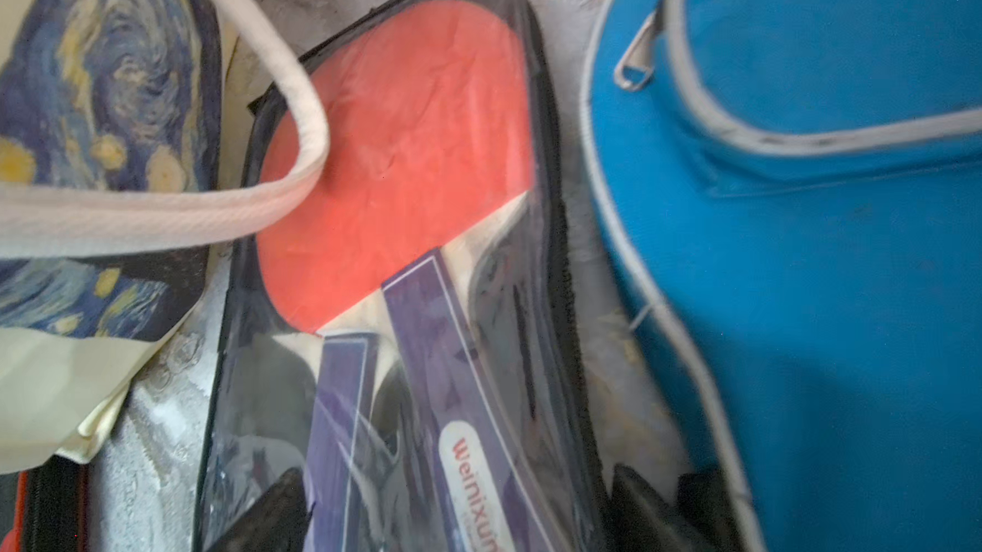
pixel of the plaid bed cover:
No plaid bed cover visible
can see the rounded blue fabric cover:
YES
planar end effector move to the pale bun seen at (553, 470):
Can't see any pale bun
